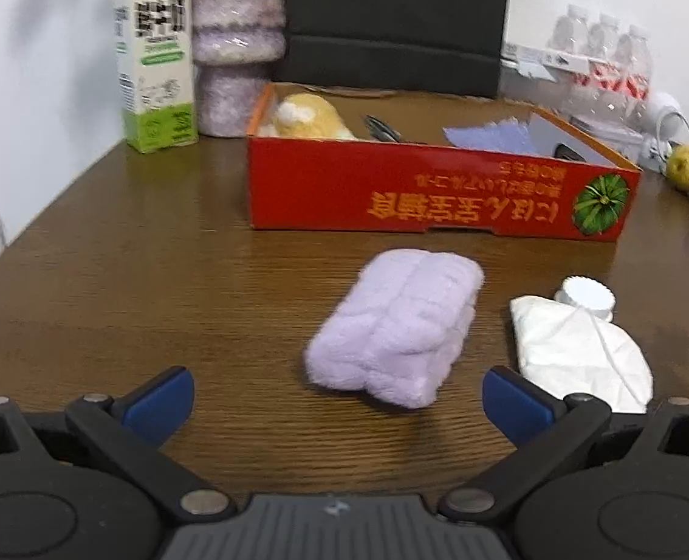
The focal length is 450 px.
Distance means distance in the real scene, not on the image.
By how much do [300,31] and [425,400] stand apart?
1.450 ft

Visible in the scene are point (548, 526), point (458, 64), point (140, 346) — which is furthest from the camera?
point (458, 64)

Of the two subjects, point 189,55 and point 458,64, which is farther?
point 458,64

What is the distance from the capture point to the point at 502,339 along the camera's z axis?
0.807 feet

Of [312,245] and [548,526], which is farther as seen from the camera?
[312,245]

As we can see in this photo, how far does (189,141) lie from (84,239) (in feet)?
0.776

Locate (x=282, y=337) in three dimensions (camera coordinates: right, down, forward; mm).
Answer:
(-33, 31, 238)

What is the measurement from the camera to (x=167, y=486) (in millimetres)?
63

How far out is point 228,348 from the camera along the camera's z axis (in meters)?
0.227

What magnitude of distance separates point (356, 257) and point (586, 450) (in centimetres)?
24.0

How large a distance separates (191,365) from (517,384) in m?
0.158

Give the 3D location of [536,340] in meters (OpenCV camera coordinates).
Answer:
(0.103, 0.033, 0.226)

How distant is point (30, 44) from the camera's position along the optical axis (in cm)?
51.4

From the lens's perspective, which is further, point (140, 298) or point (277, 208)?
point (277, 208)

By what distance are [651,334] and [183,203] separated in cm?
37.6

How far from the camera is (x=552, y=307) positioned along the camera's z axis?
9.71 inches

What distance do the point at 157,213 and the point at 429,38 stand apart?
361mm

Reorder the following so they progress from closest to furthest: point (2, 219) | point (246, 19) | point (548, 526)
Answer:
point (548, 526)
point (246, 19)
point (2, 219)

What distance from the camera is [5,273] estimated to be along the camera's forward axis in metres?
0.260

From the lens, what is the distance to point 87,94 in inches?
22.62

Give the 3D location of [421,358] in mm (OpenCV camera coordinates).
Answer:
(31, 32, 180)

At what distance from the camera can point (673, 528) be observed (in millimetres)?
44

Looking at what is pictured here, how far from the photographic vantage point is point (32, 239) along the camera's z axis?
0.990 feet
